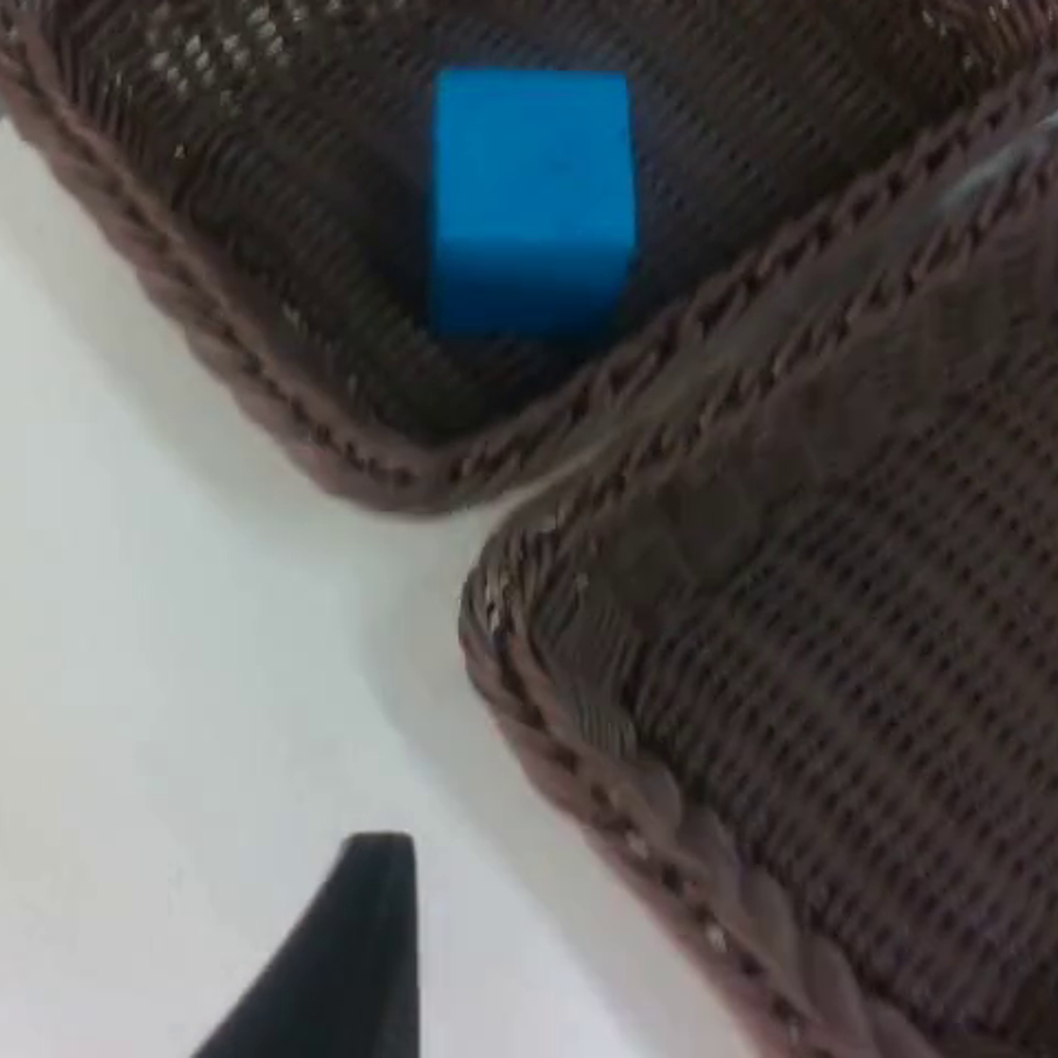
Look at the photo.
(1) Estimate the camera's range to the blue cube. Report lengths in mm. Number only.
Solution: 335
(2) I'd like to know the width of the blue cube. Report lengths in mm. Number only.
Solution: 49
